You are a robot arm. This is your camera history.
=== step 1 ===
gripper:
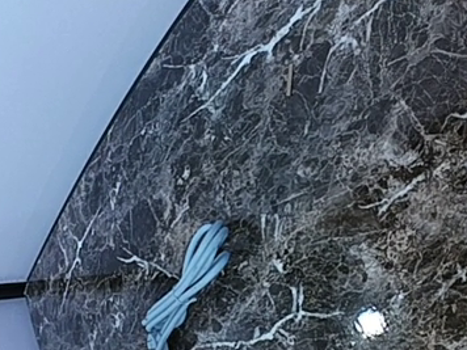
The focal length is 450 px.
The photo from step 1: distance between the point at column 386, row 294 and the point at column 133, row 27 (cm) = 44
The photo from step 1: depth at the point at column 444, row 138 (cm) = 30
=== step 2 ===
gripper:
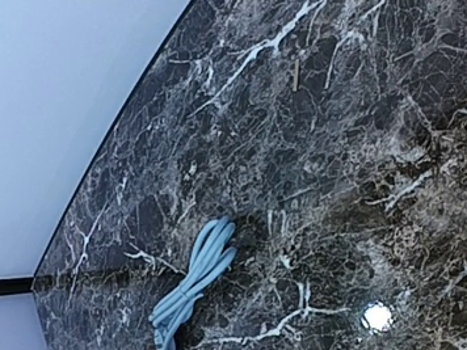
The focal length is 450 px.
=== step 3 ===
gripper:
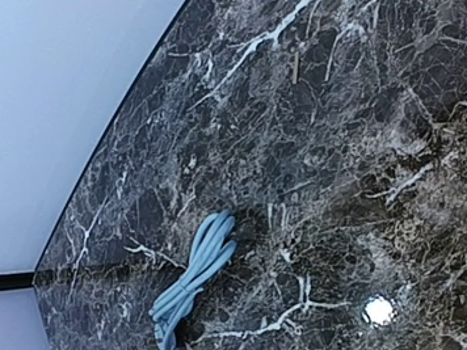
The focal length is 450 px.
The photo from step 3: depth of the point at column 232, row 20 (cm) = 46
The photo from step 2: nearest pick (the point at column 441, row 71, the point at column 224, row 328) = point at column 441, row 71
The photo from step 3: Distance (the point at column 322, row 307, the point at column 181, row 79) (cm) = 31
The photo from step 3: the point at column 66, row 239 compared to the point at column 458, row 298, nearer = point at column 458, row 298
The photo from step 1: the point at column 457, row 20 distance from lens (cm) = 29
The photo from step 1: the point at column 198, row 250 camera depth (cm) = 42
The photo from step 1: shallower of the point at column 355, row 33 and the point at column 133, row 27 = point at column 355, row 33
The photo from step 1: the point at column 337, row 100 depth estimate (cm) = 37
